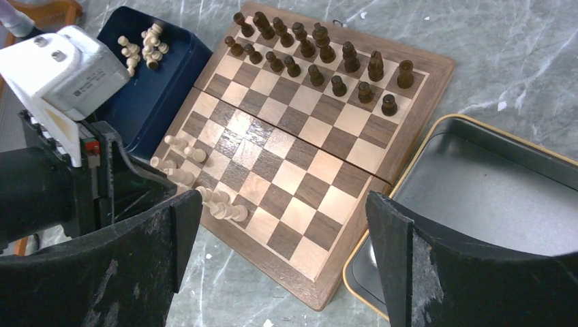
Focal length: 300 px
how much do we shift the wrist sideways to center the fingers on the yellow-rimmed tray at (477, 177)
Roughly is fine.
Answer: Right: 7in.
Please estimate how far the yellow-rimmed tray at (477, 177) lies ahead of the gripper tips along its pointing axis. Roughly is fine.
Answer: 4in.
